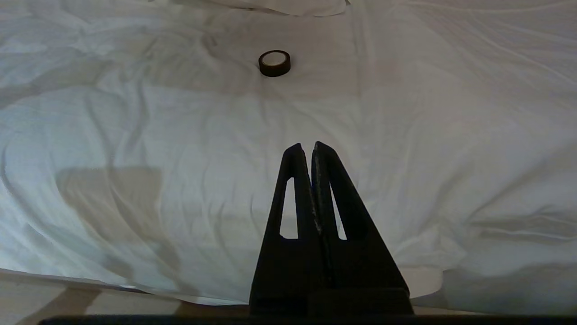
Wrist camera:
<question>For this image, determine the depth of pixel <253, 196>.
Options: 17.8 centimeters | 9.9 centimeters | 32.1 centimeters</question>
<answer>32.1 centimeters</answer>
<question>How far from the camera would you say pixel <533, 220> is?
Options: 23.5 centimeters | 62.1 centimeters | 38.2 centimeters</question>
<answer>23.5 centimeters</answer>
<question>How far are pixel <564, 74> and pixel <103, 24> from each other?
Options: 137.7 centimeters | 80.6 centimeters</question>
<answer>80.6 centimeters</answer>
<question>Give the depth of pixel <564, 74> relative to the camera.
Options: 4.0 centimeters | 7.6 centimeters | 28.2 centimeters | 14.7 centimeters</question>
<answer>28.2 centimeters</answer>
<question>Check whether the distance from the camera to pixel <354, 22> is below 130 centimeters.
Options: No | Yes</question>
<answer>Yes</answer>
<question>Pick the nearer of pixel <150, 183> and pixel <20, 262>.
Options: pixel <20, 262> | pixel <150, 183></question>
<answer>pixel <150, 183></answer>
